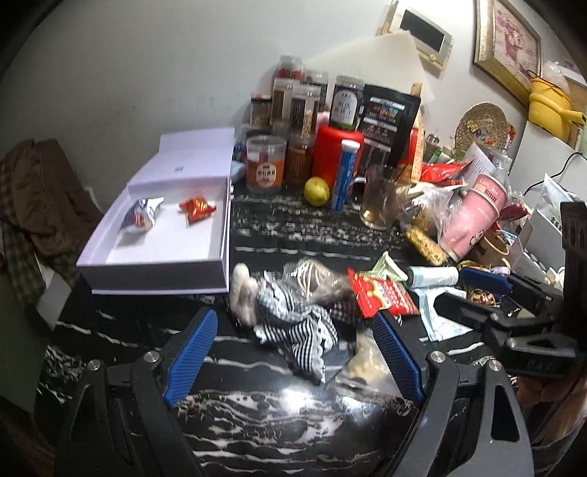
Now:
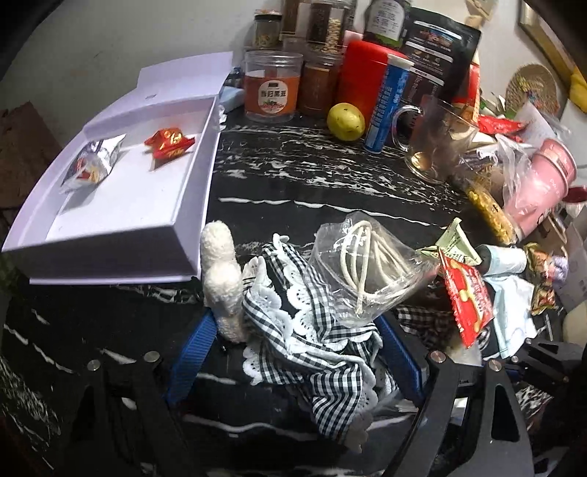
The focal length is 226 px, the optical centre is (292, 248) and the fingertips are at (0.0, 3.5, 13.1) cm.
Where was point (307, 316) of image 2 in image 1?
[283, 302]
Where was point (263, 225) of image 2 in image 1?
[262, 264]
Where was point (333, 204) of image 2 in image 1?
[305, 250]
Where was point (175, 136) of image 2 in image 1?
[203, 205]
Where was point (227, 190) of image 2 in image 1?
[240, 243]
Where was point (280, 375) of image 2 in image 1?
[274, 334]
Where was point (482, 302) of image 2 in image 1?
[394, 299]
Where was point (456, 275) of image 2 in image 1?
[364, 283]
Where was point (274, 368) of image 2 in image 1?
[271, 330]
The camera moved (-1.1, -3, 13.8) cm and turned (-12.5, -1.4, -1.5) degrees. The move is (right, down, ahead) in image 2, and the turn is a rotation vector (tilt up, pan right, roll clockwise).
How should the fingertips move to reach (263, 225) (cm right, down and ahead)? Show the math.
Match in image 1: (262, 264)
Lens distortion: too large to triangulate
Estimated depth ≈ 18.5 cm
Right of the camera = (x − centre x) × depth ÷ focal length = (263 − 292) × 18.5 ÷ 226 = -2.4 cm
Down from the camera = (y − centre y) × depth ÷ focal length = (225 − 248) × 18.5 ÷ 226 = -1.9 cm
Offset = (right, down, depth) − fingertips = (-2.4, -1.9, 18.5) − (0.0, 3.5, 13.1) = (-2.4, -5.4, 5.4) cm
Would closing now pinch that exact spot? no
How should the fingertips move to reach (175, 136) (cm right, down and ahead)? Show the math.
Match in image 1: (203, 205)
Lens distortion: too large to triangulate
Estimated depth ≈ 20.8 cm
Right of the camera ≈ -13.3 cm
Down from the camera ≈ -12.7 cm
Offset = (right, down, depth) − fingertips = (-13.3, -12.7, 20.8) − (0.0, 3.5, 13.1) = (-13.3, -16.2, 7.7) cm
Would closing now pinch that exact spot? no
